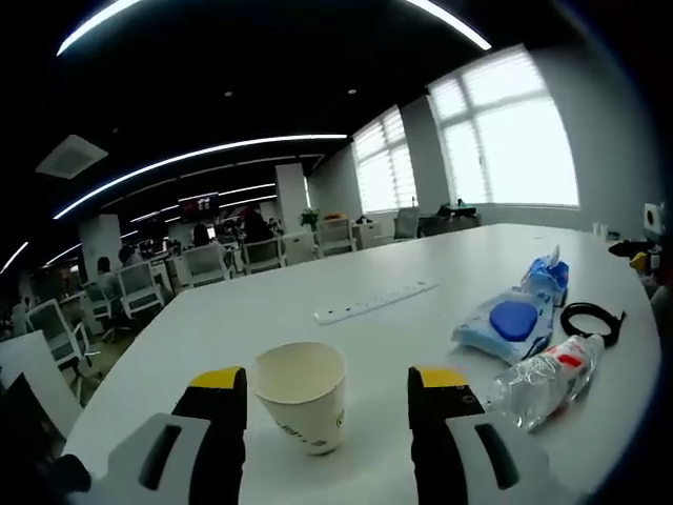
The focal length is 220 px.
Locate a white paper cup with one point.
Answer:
(303, 395)

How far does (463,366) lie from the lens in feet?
0.687

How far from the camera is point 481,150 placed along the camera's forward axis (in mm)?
1851

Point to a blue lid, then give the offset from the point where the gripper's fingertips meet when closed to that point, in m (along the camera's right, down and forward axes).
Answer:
(510, 321), offset (0.251, 0.026, 0.106)

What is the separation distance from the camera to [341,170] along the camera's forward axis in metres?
4.986

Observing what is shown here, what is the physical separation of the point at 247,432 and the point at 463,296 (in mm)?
424

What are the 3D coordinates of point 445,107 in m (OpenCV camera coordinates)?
(1.452, -2.031, 2.046)

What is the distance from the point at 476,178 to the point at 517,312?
8.238ft

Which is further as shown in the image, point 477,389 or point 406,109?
point 406,109

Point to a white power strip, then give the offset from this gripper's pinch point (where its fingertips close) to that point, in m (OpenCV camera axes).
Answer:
(376,301), offset (0.094, 0.022, 0.323)

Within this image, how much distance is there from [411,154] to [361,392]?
3.392 m

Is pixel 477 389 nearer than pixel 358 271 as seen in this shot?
Yes

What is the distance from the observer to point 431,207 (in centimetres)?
278.7

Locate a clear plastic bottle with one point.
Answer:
[542,379]

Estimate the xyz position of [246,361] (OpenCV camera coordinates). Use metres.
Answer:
(-0.128, 0.143, 0.296)

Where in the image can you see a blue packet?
[547,279]

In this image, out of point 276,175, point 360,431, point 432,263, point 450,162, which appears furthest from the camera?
point 276,175

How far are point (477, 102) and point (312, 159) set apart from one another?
422.3cm

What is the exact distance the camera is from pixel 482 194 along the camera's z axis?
2.026m

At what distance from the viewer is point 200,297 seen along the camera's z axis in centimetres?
67.9

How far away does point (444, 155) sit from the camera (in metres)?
2.331

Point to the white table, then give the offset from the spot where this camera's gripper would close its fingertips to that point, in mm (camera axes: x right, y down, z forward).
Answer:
[242, 326], offset (-180, 72, 293)

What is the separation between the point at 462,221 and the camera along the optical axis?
205.4cm
